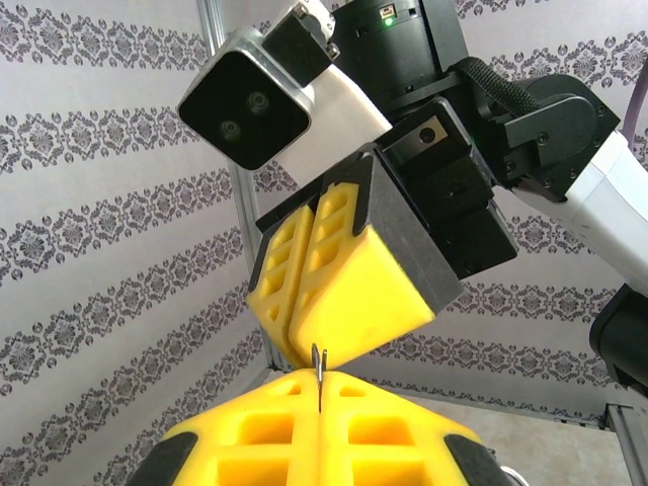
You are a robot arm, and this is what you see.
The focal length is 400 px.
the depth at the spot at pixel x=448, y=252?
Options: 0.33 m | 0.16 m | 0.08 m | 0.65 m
0.16 m
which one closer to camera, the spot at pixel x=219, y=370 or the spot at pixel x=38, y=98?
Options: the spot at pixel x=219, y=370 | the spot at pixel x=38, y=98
the spot at pixel x=38, y=98
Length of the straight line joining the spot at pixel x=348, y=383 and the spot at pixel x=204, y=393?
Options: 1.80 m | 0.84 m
0.84 m
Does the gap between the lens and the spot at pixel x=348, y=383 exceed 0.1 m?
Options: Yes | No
No
